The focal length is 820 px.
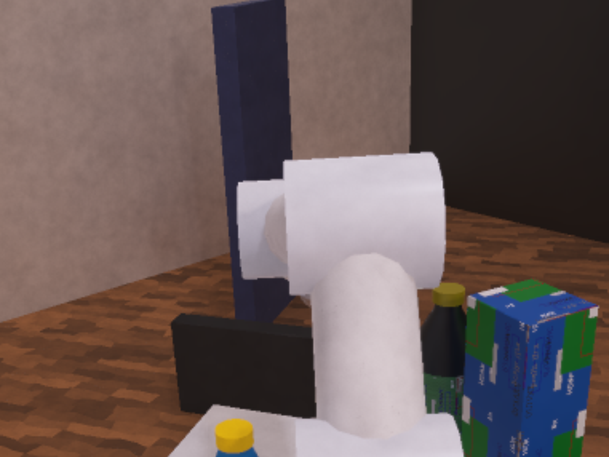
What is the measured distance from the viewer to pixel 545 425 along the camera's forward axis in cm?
66.0

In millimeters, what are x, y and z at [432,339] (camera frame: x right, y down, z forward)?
(122, 108, 786)

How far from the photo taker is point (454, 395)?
78.8 centimetres

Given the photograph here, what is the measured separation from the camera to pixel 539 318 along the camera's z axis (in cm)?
63.0

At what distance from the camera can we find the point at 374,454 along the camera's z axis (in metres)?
0.523

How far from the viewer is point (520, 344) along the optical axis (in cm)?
63.2

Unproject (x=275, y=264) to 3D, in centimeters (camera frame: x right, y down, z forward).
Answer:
(-2.8, 3.6, 80.4)

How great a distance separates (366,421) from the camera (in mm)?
535

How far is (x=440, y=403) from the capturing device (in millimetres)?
792

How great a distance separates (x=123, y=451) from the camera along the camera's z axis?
2.538m

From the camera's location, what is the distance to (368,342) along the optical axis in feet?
1.804
